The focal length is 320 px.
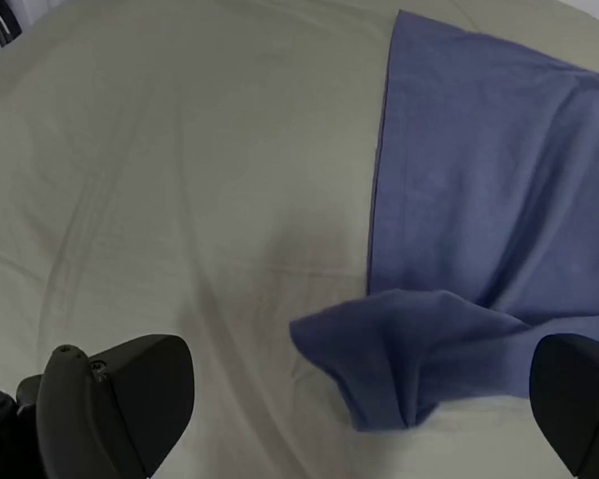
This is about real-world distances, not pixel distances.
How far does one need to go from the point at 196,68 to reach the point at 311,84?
0.383 feet

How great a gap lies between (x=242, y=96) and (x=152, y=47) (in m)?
0.164

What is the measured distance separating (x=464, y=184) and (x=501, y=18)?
344 millimetres

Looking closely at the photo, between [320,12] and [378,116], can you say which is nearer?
[378,116]

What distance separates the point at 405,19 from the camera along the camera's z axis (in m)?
0.291

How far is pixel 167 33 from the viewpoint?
0.305 metres

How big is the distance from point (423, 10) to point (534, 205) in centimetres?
29.5

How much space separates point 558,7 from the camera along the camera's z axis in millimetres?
370

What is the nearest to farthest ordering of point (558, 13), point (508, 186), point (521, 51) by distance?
point (508, 186) < point (521, 51) < point (558, 13)

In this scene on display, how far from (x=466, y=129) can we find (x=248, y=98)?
0.175 m

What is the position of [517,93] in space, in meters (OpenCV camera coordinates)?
(0.200, -0.132, 0.225)

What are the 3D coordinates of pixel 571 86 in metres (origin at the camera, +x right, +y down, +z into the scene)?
(0.287, -0.156, 0.225)

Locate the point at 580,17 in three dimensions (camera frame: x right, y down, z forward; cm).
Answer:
(56.3, -44.2, 35.7)

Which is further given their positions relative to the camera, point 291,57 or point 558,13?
point 558,13

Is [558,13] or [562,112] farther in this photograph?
[558,13]

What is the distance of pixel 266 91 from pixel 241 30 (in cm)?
12.1

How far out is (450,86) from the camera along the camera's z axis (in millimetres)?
234

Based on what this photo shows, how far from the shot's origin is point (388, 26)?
285 mm

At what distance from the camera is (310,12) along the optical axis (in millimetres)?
306

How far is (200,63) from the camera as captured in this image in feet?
0.874

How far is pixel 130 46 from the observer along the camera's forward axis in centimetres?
30.0

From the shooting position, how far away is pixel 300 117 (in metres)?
0.223

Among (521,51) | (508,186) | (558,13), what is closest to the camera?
(508,186)
